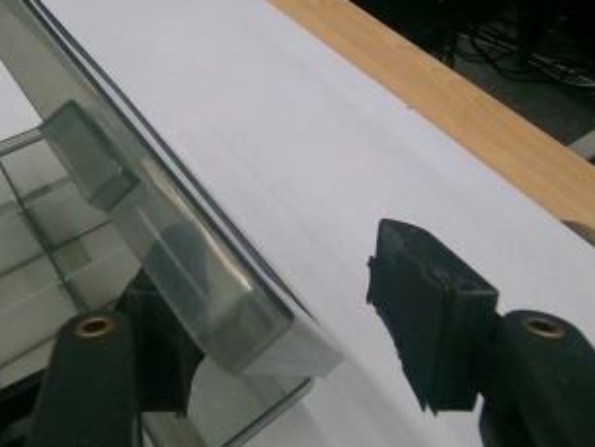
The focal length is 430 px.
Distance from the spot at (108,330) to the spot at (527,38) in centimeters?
179.3
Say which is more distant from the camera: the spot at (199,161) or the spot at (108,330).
spot at (199,161)
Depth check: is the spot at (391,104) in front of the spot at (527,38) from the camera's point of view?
Yep.
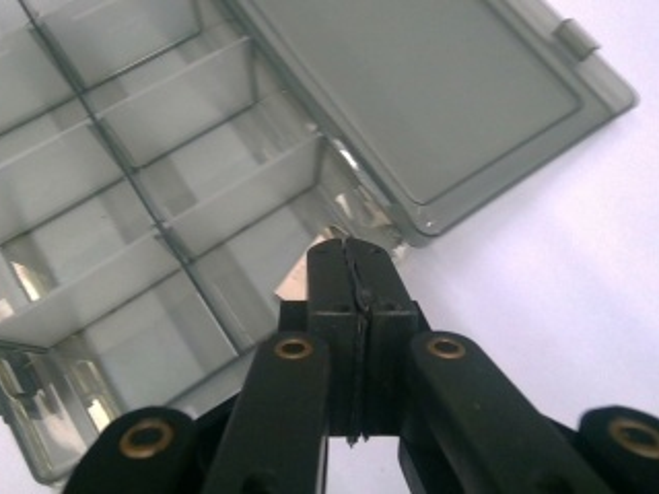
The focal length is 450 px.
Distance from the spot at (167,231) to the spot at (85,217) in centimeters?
6.3
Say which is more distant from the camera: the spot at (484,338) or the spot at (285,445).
spot at (484,338)
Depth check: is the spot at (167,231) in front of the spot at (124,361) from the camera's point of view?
Yep.
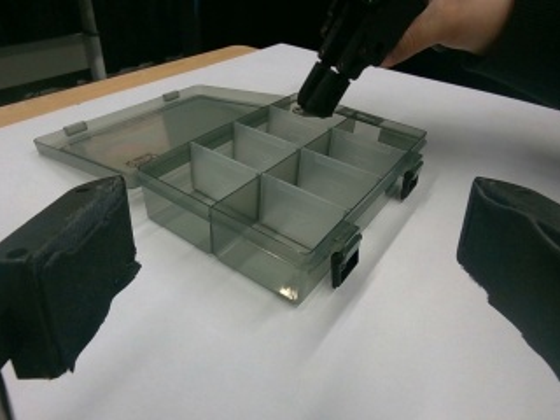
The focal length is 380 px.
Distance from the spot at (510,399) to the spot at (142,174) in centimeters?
23.2
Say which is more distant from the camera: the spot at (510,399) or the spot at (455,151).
spot at (455,151)
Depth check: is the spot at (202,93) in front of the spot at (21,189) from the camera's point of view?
Nope.
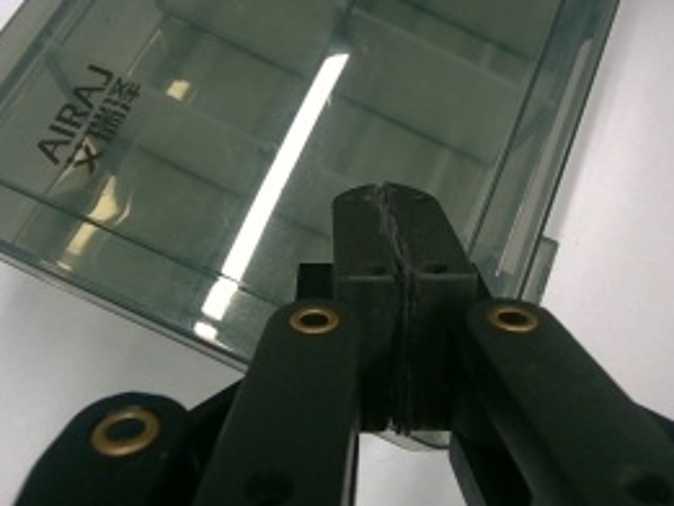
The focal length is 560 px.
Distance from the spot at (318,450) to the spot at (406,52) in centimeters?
14.4
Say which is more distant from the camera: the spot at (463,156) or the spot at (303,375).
spot at (463,156)
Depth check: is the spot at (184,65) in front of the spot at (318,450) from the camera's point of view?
Nope.
